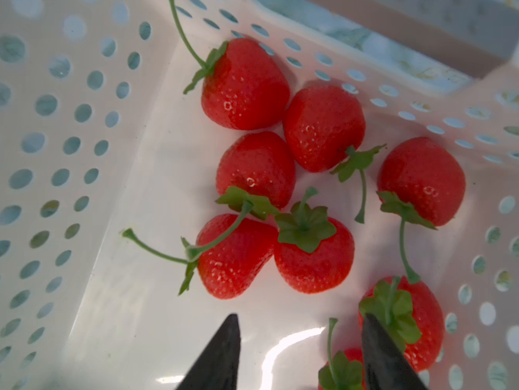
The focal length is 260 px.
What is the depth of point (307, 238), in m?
0.12
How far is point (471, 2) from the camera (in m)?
0.06
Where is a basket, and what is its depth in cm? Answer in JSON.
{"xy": [62, 147], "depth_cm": 11.2}
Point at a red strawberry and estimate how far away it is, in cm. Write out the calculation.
Position in the image: (314, 250)
Opposite edges: (283, 214), (340, 283)
Size in the image = √((340 - 283)² + (283 - 214)²) = 89 px
Real size ≈ 4.0 cm
Depth = focal length × real size / size in the image = 260 × 4.0 / 89 = 11.7 cm
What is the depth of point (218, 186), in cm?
12.4
